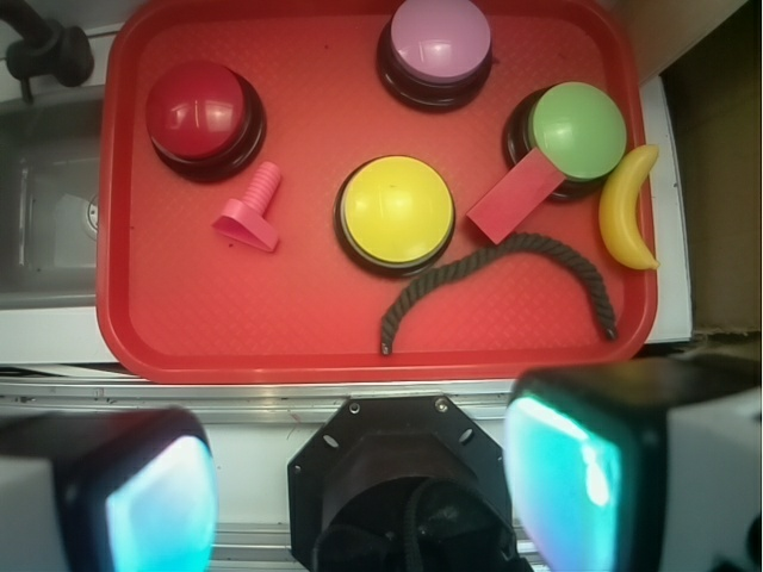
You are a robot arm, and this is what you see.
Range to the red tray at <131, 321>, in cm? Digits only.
29.6
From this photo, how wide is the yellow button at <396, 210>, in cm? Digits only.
8.1
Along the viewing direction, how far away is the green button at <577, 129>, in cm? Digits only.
26.9
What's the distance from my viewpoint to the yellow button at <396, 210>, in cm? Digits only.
26.7
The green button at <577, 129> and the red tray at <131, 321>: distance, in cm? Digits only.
35.8
